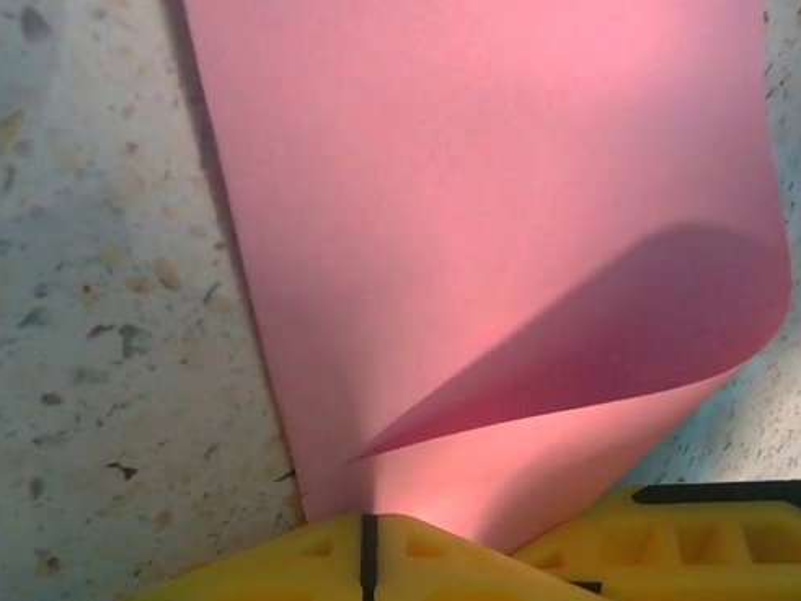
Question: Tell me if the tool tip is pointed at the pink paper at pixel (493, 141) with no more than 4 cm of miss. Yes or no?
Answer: No.

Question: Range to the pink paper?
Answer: 8.0 cm.

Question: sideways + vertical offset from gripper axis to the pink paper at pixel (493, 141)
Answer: 1.5 cm to the right, then 5.5 cm up.

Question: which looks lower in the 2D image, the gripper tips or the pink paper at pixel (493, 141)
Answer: The gripper tips.

